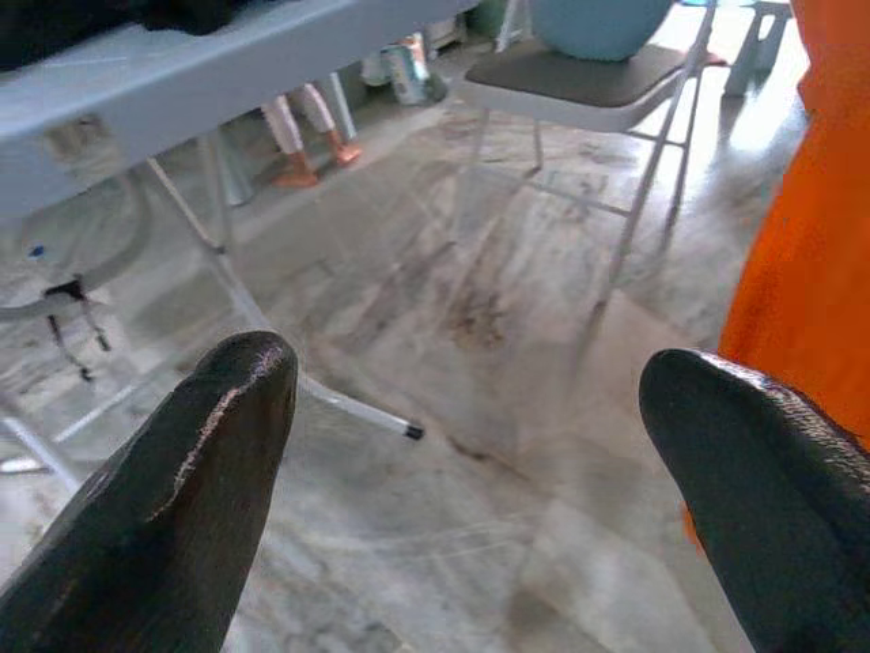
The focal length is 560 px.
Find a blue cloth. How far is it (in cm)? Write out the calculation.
Position in the image: (608, 30)
Edges: (534, 30), (654, 30)
Size in the image = 654 − 534 = 120 px
Physical size ≈ 23.3 cm
Distance from the camera = focal length × physical size / size in the image = 560 × 23.3 / 120 = 108.7 cm
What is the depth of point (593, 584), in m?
0.82
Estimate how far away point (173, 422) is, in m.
0.07
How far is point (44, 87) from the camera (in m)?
0.36
